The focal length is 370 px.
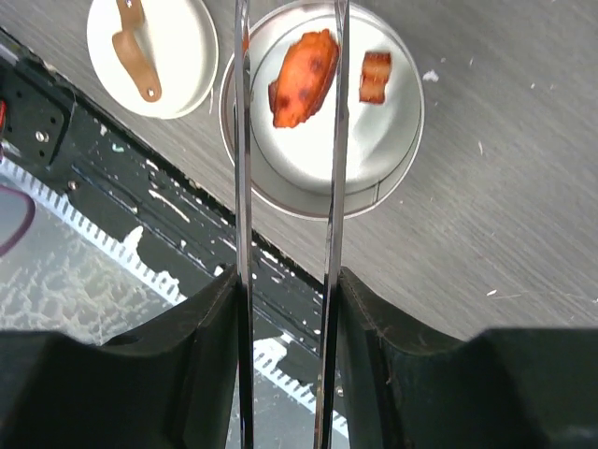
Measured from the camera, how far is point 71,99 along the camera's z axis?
34.5cm

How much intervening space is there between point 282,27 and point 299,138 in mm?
83

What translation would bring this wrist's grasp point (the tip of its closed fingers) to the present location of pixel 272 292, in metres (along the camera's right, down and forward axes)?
(-0.019, 0.045, 0.217)

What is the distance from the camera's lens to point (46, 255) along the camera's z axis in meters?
0.423

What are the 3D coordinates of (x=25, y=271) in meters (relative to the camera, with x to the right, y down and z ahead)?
(-0.327, 0.052, 0.442)

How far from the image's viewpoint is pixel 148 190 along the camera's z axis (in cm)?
35.9

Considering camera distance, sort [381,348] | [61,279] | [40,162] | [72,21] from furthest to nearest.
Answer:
[61,279]
[40,162]
[72,21]
[381,348]

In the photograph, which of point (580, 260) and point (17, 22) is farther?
point (17, 22)

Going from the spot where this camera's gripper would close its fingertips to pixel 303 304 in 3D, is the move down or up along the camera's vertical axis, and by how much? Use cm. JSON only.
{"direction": "down", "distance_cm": 5.7}

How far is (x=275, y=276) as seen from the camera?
0.359 meters

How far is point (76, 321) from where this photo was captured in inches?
17.77

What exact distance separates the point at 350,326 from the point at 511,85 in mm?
243

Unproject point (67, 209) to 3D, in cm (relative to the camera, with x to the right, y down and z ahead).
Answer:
(-24.3, -2.1, 39.0)

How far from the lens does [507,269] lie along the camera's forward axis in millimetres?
300

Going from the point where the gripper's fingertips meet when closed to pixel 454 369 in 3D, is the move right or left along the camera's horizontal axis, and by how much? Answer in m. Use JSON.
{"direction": "right", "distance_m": 0.021}

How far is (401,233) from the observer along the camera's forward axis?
0.312m

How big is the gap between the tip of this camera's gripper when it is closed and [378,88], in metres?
0.164

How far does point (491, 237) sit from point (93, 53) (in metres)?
0.355

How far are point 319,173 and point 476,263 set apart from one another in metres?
0.151

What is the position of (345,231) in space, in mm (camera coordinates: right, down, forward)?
(45, 2, 324)

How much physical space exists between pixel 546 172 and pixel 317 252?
189 mm

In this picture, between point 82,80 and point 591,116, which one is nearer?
point 591,116

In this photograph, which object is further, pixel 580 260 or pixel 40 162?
pixel 40 162

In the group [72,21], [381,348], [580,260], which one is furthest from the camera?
[72,21]

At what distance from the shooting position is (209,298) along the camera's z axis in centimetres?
10.4

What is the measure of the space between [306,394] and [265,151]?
26.4 cm

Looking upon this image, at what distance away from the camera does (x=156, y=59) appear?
0.932 feet
